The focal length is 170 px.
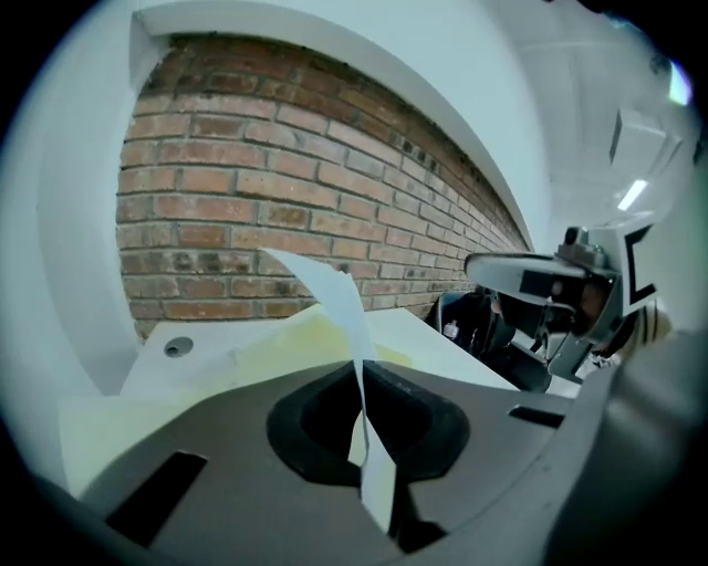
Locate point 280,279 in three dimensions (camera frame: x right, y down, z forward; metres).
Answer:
(-0.192, -0.005, 0.398)

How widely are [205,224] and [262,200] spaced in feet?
0.446

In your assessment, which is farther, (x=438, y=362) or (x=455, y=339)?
(x=455, y=339)

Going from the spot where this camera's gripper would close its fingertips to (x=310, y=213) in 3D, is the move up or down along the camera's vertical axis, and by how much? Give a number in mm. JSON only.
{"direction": "up", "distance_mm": 216}

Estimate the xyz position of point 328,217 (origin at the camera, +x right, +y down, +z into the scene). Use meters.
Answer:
(-0.072, -0.161, 0.402)

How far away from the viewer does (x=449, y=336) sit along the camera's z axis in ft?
2.190

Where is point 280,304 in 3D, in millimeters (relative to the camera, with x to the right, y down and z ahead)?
(-204, 63, 422)

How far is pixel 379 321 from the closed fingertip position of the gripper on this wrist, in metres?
0.449

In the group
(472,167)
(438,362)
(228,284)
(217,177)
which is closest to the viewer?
(217,177)

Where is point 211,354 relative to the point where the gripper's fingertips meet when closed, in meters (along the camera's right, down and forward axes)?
(-0.305, 0.097, 0.152)

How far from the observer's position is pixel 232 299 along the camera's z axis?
35.3 centimetres

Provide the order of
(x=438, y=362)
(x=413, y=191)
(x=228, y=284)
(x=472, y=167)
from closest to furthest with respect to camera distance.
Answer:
(x=228, y=284) → (x=438, y=362) → (x=413, y=191) → (x=472, y=167)

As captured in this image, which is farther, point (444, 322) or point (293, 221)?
point (444, 322)

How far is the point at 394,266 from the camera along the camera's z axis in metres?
0.576

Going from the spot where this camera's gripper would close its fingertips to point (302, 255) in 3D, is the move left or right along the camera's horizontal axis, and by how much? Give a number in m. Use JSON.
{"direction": "left", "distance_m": 0.144}

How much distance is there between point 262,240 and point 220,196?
13.3 cm

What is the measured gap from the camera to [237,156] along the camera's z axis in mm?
253

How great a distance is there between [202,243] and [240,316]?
20.0 centimetres

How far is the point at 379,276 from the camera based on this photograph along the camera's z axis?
0.560 meters

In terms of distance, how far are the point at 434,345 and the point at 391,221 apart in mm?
405

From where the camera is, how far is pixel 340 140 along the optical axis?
13.39 inches

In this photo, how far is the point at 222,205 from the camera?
0.277m

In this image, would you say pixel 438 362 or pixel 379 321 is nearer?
pixel 438 362

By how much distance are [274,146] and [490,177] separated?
0.884 meters

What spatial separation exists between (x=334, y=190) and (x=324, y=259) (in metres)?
0.179

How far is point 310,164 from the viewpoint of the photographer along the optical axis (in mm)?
333

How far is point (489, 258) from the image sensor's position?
4.96 inches
